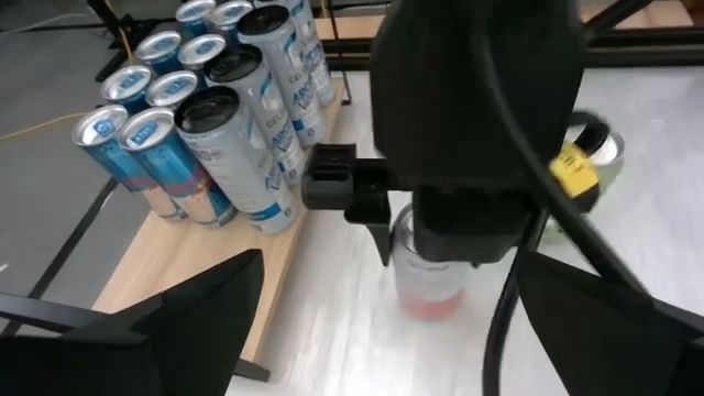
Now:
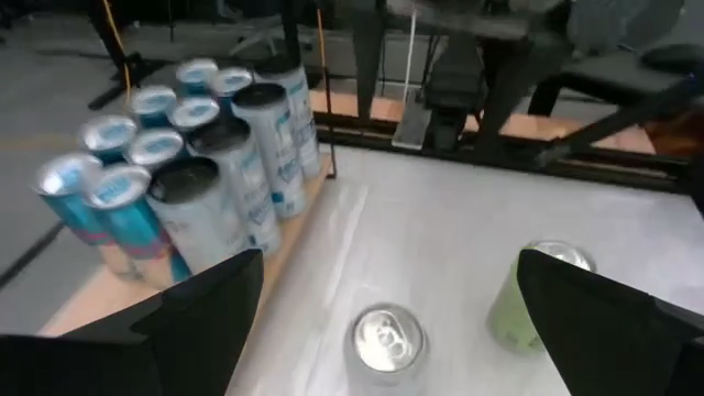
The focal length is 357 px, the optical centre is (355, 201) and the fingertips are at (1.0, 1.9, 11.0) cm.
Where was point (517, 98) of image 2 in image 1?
out of view
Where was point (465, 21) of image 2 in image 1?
out of view
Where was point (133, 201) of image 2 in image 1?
[164, 139]
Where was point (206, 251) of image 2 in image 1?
[240, 178]
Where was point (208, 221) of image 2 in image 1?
[238, 146]
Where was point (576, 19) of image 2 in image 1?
out of view
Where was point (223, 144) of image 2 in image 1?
[238, 71]
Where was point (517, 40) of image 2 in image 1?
out of view
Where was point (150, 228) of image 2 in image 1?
[184, 165]
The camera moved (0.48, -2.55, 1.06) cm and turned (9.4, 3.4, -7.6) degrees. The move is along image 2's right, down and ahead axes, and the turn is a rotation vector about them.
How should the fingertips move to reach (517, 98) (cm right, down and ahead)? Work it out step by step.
Match in image 1: out of view, so can't triangulate
Depth by eye ~ 21.8 cm
Right of the camera ~ 10.0 cm
Down from the camera ~ -6.4 cm
Offset = (right, down, depth) - fingertips = (10.0, -6.4, 21.8) - (1.0, 1.9, 11.0) = (9.0, -8.3, 10.8) cm
Between the fingers? no
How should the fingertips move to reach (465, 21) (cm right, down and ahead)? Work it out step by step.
Match in image 1: out of view, so can't triangulate
Depth by eye ~ 21.1 cm
Right of the camera ~ 6.6 cm
Down from the camera ~ -10.8 cm
Offset = (right, down, depth) - fingertips = (6.6, -10.8, 21.1) - (1.0, 1.9, 11.0) = (5.6, -12.7, 10.1) cm
Between the fingers? no
